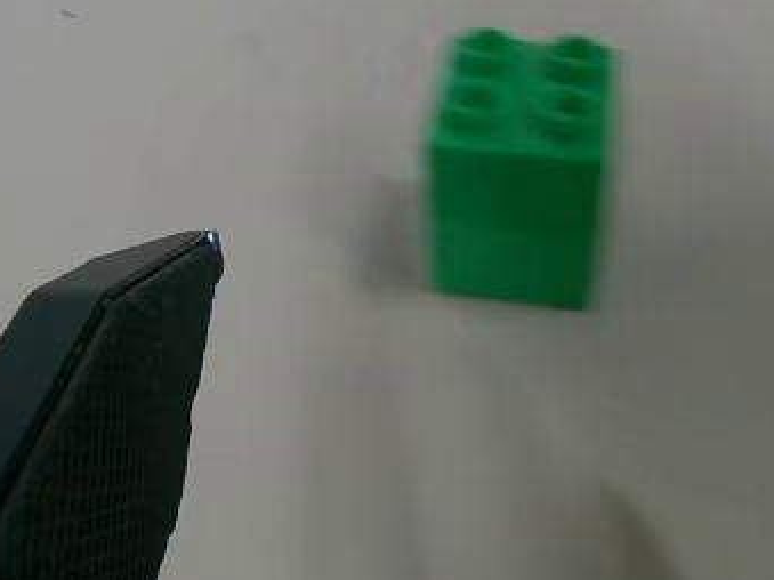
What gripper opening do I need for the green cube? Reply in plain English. About 0.028 m across.
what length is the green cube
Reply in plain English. I make the green cube about 0.047 m.
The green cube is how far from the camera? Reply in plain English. The camera is 0.148 m from the green cube.
